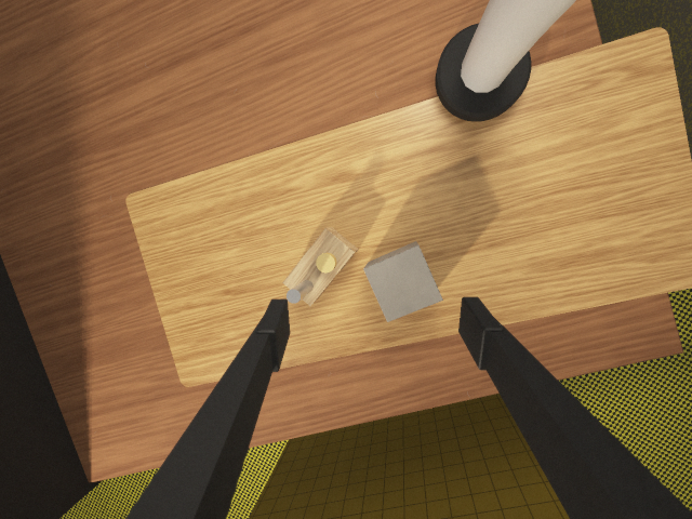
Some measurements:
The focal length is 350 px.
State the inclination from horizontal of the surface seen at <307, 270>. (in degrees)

0°

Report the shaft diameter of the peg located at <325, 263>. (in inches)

0.8 inches

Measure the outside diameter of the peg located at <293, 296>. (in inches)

0.6 inches

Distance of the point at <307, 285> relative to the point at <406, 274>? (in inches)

4.0 inches

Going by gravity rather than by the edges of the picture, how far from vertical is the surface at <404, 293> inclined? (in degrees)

90°

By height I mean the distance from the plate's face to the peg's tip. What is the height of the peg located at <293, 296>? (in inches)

2.0 inches

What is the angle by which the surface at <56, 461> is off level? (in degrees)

90°

